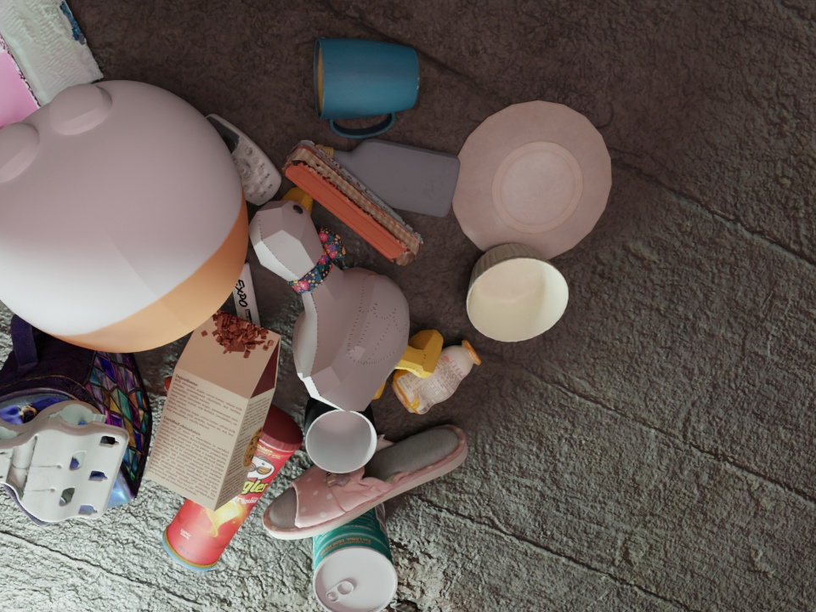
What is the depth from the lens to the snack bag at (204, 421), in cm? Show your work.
Opposite edges: (244, 321), (185, 498)
True size parallel to the image plane ≈ 21.2 cm
Apparent size = √((244 - 185)² + (498 - 321)²) = 187 px
Focal length ≈ 780 px
Depth = focal length × true size / apparent size = 780 × 21.2 / 187 = 88.4 cm
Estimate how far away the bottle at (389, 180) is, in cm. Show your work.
Opposite edges: (333, 157), (456, 183)
True size parallel to the image plane ≈ 14.2 cm
Apparent size = √((456 - 333)² + (183 - 157)²) = 126 px
Depth = focal length × true size / apparent size = 780 × 14.2 / 126 = 87.9 cm
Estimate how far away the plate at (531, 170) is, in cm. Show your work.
Opposite edges: (457, 179), (611, 179)
True size parallel to the image plane ≈ 17.9 cm
Apparent size = 611 - 457 = 154 px
Depth = focal length × true size / apparent size = 780 × 17.9 / 154 = 90.7 cm
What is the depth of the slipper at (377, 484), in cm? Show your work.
Opposite edges: (262, 525), (465, 434)
True size parallel to the image plane ≈ 27.6 cm
Apparent size = √((465 - 262)² + (525 - 434)²) = 222 px
Depth = focal length × true size / apparent size = 780 × 27.6 / 222 = 97.0 cm
